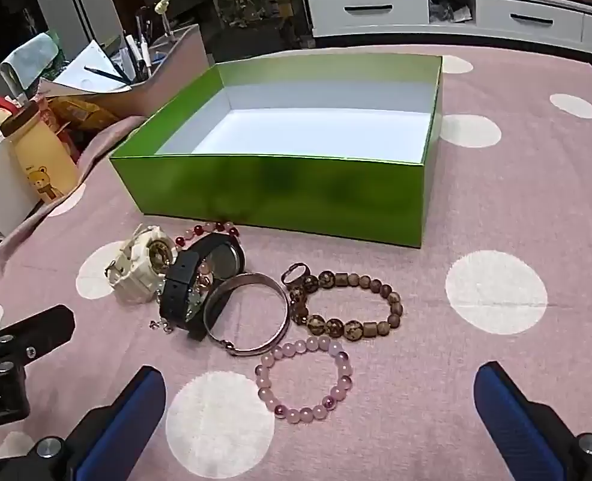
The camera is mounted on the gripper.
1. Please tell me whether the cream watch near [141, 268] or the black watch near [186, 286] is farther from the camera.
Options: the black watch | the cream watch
the cream watch
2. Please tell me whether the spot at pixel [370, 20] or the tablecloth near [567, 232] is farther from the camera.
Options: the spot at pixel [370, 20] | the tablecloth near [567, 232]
the spot at pixel [370, 20]
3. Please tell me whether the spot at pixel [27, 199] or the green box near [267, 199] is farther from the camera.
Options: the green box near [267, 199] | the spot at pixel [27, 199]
the spot at pixel [27, 199]
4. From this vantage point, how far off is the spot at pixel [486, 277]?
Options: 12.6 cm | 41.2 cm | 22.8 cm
22.8 cm
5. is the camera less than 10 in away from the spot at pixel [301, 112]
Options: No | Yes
No
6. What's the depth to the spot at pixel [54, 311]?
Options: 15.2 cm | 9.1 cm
15.2 cm
